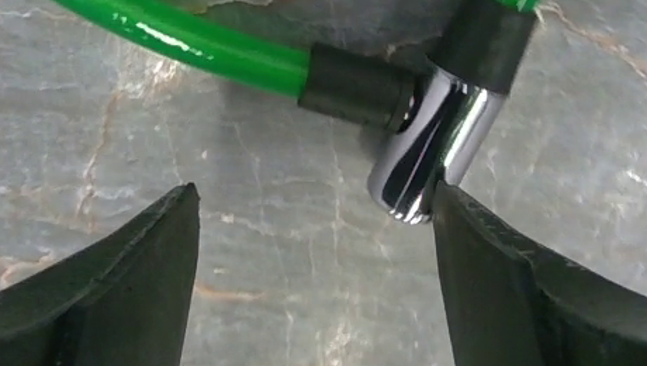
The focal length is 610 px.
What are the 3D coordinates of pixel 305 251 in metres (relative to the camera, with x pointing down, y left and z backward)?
(0.020, 0.005, -0.187)

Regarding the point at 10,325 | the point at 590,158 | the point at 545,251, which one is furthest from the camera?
the point at 590,158

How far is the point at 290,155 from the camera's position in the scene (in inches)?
6.70

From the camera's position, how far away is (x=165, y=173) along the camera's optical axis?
174 millimetres

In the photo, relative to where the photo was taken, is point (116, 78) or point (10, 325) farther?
point (116, 78)

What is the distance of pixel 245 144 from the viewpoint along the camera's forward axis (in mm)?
169

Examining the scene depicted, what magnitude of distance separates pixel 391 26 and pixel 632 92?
0.067 metres

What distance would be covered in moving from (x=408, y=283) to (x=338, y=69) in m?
0.081

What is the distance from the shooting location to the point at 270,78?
144 millimetres

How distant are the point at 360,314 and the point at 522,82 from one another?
9.0 cm

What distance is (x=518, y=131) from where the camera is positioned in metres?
0.165

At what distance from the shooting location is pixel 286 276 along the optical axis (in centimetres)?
19.2

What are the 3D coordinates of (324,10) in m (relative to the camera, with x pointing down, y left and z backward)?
(-0.043, 0.000, -0.148)

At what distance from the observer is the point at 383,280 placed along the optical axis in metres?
0.193

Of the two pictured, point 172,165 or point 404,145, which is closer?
point 404,145

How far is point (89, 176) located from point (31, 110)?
0.024 meters

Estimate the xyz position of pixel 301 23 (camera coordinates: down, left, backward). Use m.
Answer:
(-0.040, 0.005, -0.150)

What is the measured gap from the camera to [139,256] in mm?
101

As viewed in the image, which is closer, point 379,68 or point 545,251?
point 545,251

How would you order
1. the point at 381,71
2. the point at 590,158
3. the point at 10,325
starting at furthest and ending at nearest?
the point at 590,158 > the point at 381,71 > the point at 10,325

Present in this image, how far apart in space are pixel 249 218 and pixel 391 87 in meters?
0.064

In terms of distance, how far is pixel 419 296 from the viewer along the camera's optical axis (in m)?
0.196

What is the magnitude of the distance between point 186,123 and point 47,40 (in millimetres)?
41
